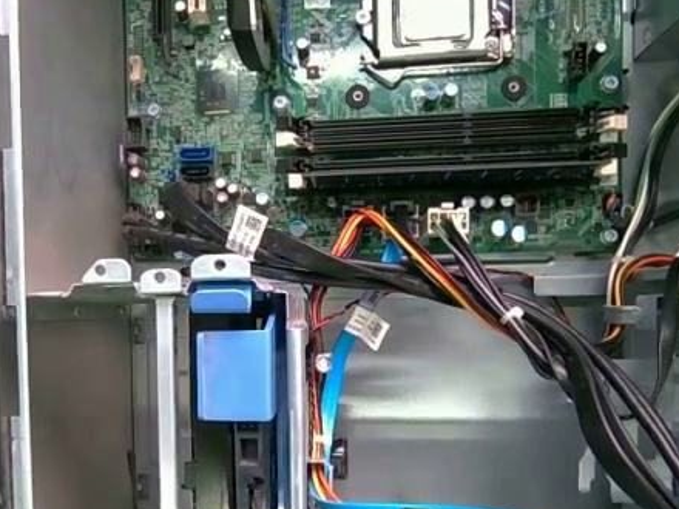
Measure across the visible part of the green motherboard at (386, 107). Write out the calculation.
Actual size ≈ 24.1 cm
Edges: (128, 107), (619, 107)
Size in the image = 619 - 128 = 491 px
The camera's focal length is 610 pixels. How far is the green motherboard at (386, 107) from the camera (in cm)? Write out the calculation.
Depth = focal length · actual size / size in the image = 610 · 24.1 / 491 = 29.9 cm
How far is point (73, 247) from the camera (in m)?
0.26
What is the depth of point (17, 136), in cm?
17.2
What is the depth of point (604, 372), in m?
0.23
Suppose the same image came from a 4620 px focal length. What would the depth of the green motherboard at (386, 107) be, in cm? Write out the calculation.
Depth = focal length · actual size / size in the image = 4620 · 24.1 / 491 = 226.8 cm
